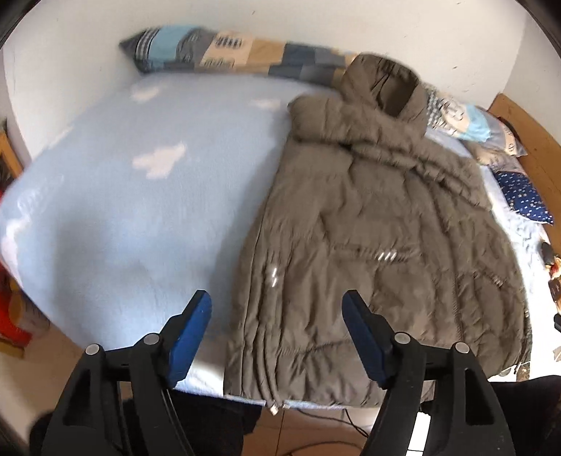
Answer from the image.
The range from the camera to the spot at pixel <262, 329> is 16 cm.
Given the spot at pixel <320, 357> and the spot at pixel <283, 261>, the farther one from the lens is the spot at pixel <283, 261>.
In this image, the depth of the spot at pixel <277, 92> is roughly 56 cm.
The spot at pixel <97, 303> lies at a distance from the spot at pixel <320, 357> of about 22 cm.
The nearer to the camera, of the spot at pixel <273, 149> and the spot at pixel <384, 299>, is the spot at pixel <384, 299>.
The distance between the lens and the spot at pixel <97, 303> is 17 cm.
